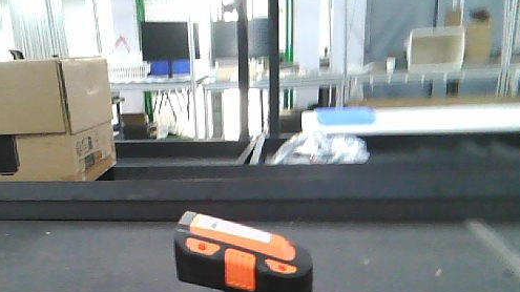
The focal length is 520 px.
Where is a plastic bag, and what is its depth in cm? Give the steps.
Position in the image: (308, 147)
Opposite edges: (280, 147), (365, 146)
Apparent size = √((365 - 280)² + (147 - 146)²) = 85 px
Actual size ≈ 27.7 cm
Depth = focal length × actual size / apparent size = 520 × 27.7 / 85 = 169.5 cm
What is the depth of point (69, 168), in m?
1.031
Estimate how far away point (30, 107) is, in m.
0.984
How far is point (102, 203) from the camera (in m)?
0.992
